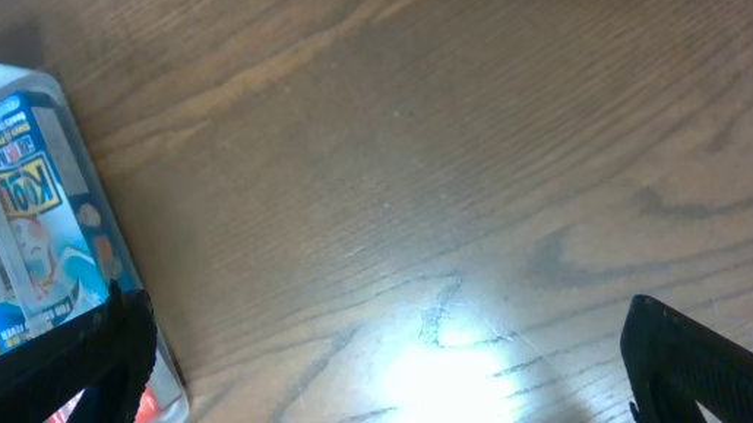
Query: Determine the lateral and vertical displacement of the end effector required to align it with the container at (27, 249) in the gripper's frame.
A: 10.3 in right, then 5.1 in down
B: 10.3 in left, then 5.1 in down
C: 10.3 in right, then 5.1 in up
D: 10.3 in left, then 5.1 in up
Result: B
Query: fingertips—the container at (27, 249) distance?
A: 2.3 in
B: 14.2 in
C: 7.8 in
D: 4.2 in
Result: B
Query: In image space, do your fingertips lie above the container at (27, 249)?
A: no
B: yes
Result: A
